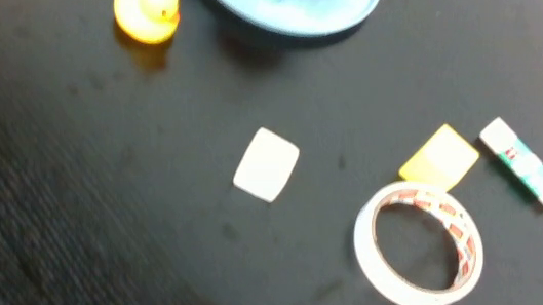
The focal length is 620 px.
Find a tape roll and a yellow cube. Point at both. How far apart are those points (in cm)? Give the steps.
Tape roll: pixel (418, 195), depth ≈ 49.3 cm
Yellow cube: pixel (445, 157), depth ≈ 49.1 cm
Gap across the image ≈ 3.6 cm
Depth gap = 49.3 - 49.1 = 0.2 cm
Straight-line distance = sqrt(gap across the image^2 + depth gap^2) = sqrt(3.6^2 + 0.2^2) = 3.6 cm
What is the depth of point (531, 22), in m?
0.65
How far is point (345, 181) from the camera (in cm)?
49.6
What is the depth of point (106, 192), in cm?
43.5
